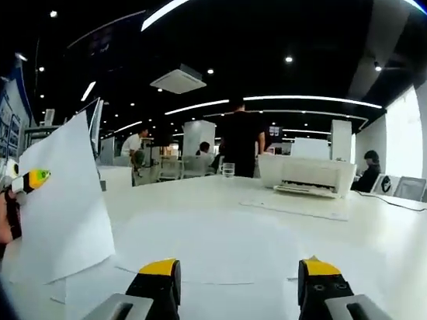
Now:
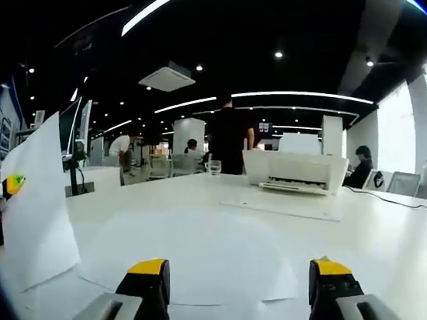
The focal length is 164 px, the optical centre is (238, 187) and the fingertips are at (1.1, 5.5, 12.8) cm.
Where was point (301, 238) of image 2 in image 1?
[314, 235]
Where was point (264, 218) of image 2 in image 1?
[278, 218]
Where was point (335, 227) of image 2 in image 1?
[344, 226]
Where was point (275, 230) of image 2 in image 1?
[291, 227]
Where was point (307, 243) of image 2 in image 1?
[318, 240]
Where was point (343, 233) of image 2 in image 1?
[351, 232]
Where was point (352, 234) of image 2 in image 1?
[359, 233]
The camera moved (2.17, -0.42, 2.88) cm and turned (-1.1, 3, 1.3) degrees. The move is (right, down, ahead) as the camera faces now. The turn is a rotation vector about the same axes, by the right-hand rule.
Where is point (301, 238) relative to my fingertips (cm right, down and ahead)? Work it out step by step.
Match in image 1: (314, 235)
Lens distortion: too large to triangulate
Depth ≈ 23.0 cm
Right of the camera ≈ 9.6 cm
Down from the camera ≈ 7.8 cm
Offset = (right, down, depth) − fingertips = (9.6, 7.8, 23.0) − (1.1, 5.5, 12.8) = (8.5, 2.3, 10.2) cm
Between the fingers? no
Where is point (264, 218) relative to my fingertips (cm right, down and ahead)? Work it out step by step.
Match in image 1: (278, 218)
Lens distortion: small
With the camera's turn undone = (278, 218) rotated by (1.1, -3, -1.3) degrees = (270, 214)
Shift in x = 270 − 264 = 6 px, too small to triangulate
Depth ≈ 31.6 cm
Right of the camera = (x − centre x) × depth ÷ focal length = (264 − 238) × 31.6 ÷ 164 = 5.0 cm
Down from the camera = (y − centre y) × depth ÷ focal length = (218 − 187) × 31.6 ÷ 164 = 6.0 cm
Offset = (right, down, depth) − fingertips = (5.0, 6.0, 31.6) − (1.1, 5.5, 12.8) = (3.9, 0.5, 18.8) cm
Between the fingers? no
